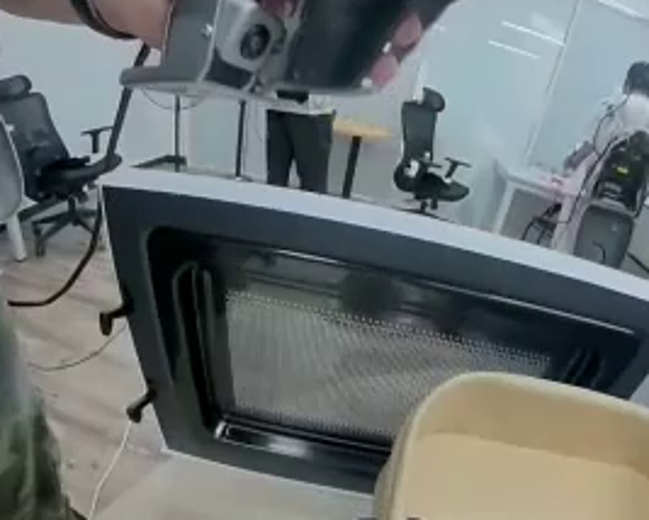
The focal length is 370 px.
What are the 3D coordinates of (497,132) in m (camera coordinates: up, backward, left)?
(1.254, -3.245, -1.550)

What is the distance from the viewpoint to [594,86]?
278.5 cm

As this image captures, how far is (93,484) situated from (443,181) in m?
3.18

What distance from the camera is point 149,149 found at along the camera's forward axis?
13.625 ft

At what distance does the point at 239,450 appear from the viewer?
0.31m

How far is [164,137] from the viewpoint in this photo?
4.08m

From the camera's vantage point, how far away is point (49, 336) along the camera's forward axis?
174.9 centimetres

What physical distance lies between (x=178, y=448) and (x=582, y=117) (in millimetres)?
3884

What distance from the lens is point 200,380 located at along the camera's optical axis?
0.925 feet

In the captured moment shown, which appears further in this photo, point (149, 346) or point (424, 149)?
point (424, 149)

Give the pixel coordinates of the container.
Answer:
[574, 489]

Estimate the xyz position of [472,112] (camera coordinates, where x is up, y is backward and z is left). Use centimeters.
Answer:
(141.6, -327.2, -131.4)

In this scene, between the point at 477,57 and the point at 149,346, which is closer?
the point at 149,346

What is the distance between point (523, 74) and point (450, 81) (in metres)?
0.66

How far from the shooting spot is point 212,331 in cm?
26.2

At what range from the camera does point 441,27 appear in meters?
3.13

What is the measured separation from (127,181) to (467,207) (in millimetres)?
3664
